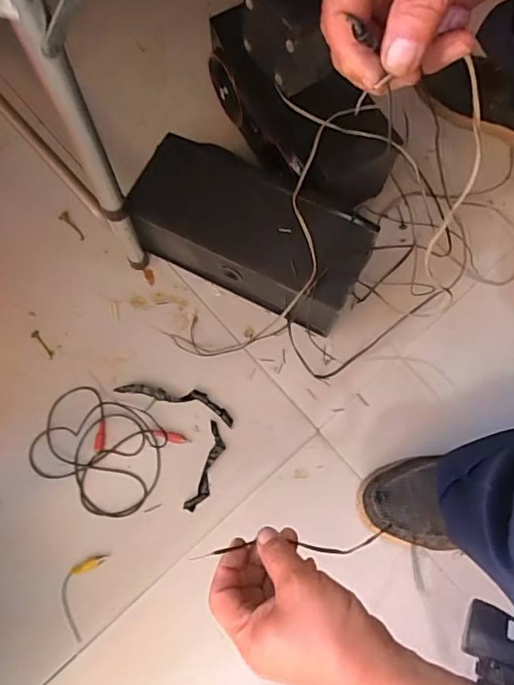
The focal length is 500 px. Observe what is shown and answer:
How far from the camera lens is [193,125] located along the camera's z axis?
2.950 feet

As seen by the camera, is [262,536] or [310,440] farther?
[310,440]

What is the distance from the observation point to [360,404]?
0.638 metres

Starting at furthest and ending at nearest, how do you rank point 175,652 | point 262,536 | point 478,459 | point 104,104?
point 104,104
point 175,652
point 478,459
point 262,536

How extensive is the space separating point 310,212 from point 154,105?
440 millimetres

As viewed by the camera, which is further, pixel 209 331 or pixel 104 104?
pixel 104 104

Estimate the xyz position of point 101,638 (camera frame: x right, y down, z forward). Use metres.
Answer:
(-0.173, 0.328, 0.575)

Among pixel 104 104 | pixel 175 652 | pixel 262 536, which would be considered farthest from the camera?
pixel 104 104

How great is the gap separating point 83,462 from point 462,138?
66.0cm

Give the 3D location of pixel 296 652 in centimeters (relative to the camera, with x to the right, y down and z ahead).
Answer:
(2.4, 19.0, 31.8)

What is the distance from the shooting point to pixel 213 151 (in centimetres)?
60.6

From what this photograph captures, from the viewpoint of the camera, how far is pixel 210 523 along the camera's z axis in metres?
0.606

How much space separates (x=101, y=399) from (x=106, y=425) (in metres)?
0.034

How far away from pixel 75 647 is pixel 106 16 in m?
0.831

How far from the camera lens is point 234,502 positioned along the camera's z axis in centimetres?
61.2

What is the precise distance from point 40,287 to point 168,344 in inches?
7.59

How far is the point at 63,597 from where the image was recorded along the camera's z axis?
0.584 m

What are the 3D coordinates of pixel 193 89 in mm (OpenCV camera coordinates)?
(-111, -446, 864)

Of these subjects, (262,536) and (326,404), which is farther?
(326,404)

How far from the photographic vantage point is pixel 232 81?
0.707 metres

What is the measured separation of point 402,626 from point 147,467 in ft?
1.104

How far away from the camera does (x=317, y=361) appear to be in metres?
0.648

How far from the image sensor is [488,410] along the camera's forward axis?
2.075 feet
